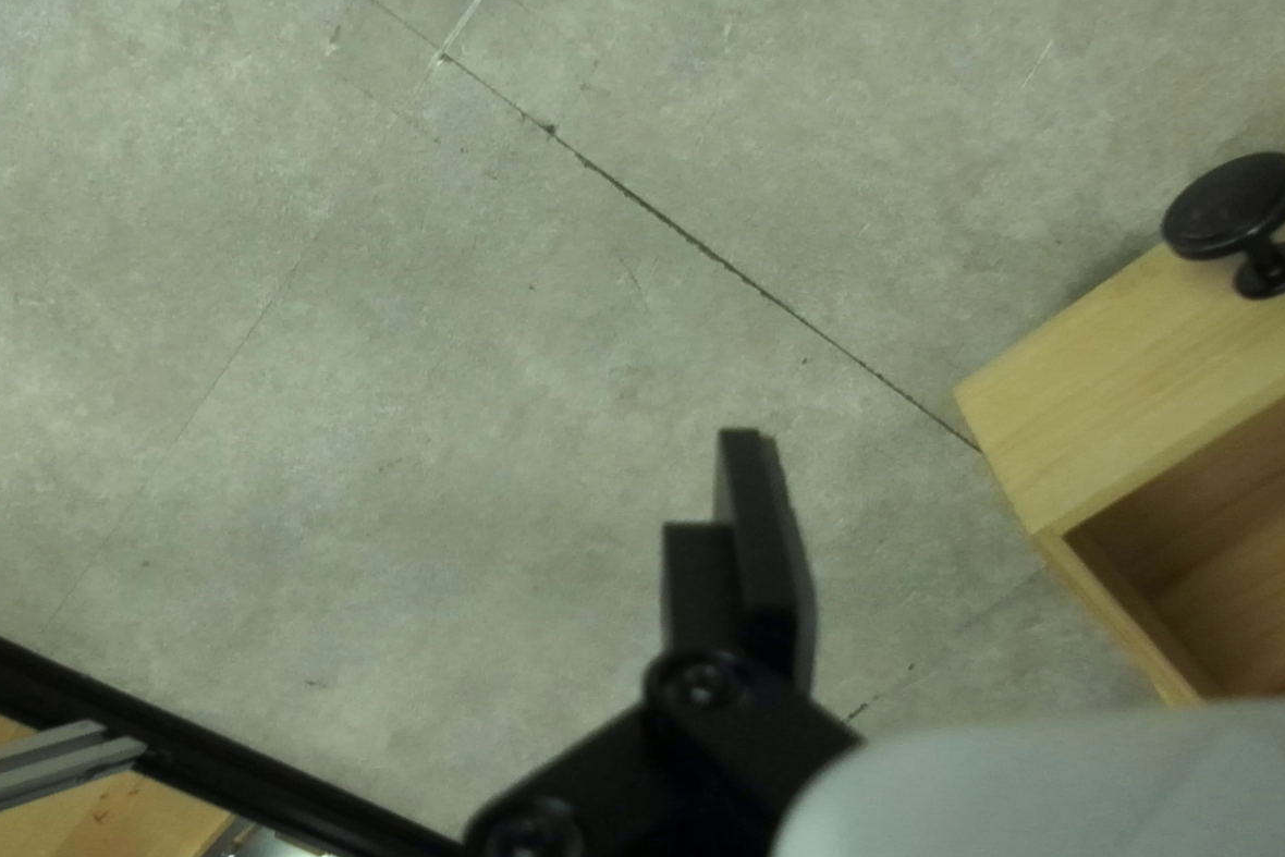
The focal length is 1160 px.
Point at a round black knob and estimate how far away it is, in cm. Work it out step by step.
Pixel: (1236, 205)
Edges: (1231, 160), (1242, 295)
Apparent size = √((1242 - 1231)² + (295 - 160)²) = 135 px
Physical size ≈ 3.1 cm
Distance = focal length · physical size / apparent size = 1160 · 3.1 / 135 = 26.6 cm
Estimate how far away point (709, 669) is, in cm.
10.8
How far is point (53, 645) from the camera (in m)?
0.478
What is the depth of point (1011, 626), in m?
0.492
